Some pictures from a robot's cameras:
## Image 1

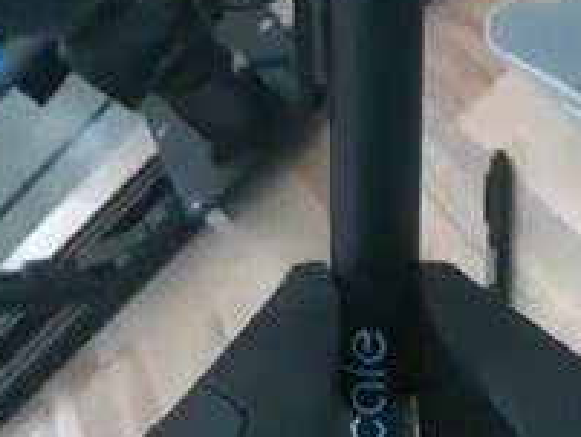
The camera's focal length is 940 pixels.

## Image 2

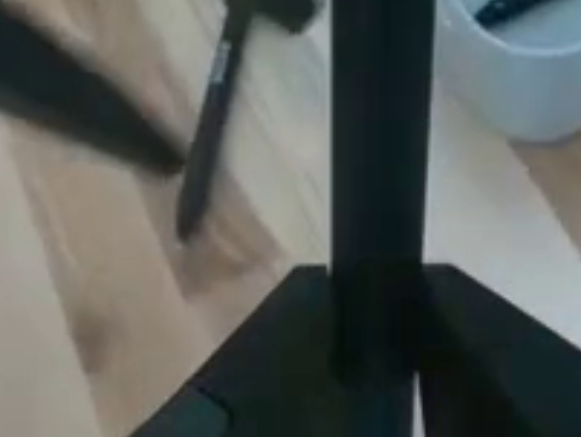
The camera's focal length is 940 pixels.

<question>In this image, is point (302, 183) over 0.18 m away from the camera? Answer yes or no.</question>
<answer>yes</answer>
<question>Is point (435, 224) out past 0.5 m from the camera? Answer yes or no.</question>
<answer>no</answer>
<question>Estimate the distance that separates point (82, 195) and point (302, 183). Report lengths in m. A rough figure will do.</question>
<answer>~0.09 m</answer>
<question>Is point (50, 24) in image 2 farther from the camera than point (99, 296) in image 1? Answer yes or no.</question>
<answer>no</answer>
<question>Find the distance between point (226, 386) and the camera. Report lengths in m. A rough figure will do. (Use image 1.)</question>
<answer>~0.08 m</answer>
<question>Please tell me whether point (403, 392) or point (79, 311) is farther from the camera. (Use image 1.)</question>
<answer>point (79, 311)</answer>
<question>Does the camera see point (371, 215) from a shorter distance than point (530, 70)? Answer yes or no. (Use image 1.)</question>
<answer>yes</answer>
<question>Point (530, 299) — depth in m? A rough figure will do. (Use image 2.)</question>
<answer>~0.32 m</answer>
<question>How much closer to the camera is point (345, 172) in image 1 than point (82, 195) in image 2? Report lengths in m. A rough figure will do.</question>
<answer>0.28 m</answer>
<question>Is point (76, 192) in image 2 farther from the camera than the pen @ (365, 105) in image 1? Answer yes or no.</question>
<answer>yes</answer>
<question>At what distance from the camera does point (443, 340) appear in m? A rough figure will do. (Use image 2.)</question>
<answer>~0.09 m</answer>
